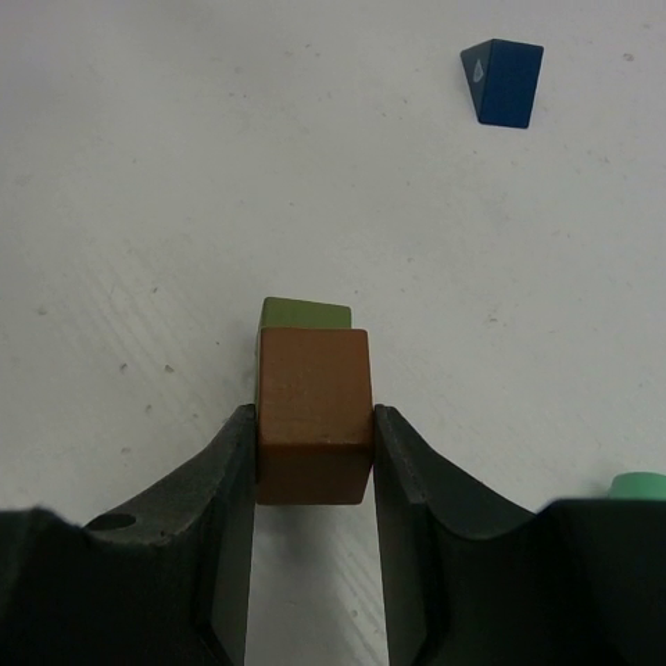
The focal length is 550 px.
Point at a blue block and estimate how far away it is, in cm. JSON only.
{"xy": [502, 68], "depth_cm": 28.3}
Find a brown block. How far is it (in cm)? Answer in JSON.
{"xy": [315, 387], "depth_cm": 13.9}
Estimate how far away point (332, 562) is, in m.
0.173
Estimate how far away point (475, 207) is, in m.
0.258
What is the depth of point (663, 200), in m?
0.287
